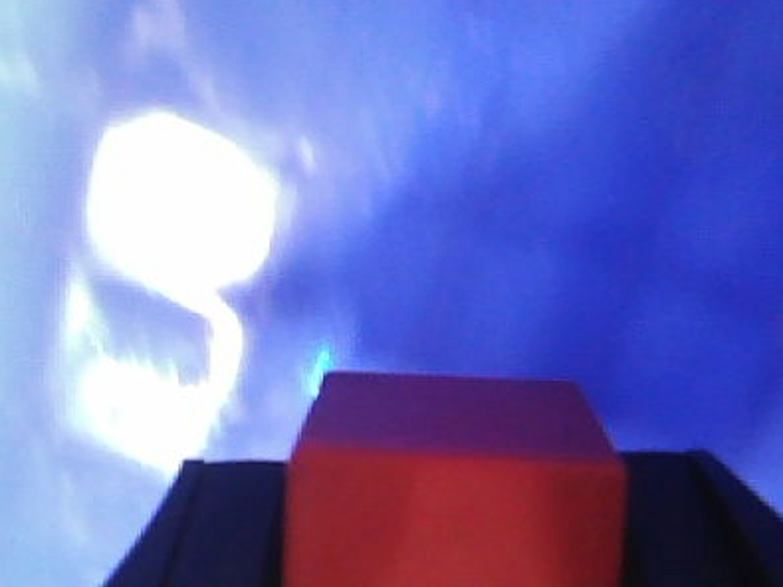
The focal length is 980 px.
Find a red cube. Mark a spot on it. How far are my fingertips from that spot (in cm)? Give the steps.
Where the fingertips would meet: pixel (441, 503), depth ≈ 12.0 cm
Red cube: pixel (454, 560), depth ≈ 9.8 cm
Ahead = object depth − fingertip depth = 9.8 − 12.0 = -2.2 cm
Right of the fingertips ≈ 0.1 cm
Down from the fingertips ≈ 0.0 cm
Straight-line distance = √(ahead² + right² + down²) = √((-2.2)² + 0.1² + 0.0²) = 2.2 cm
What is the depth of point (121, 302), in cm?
18.3
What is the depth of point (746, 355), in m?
0.188
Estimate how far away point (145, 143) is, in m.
0.160
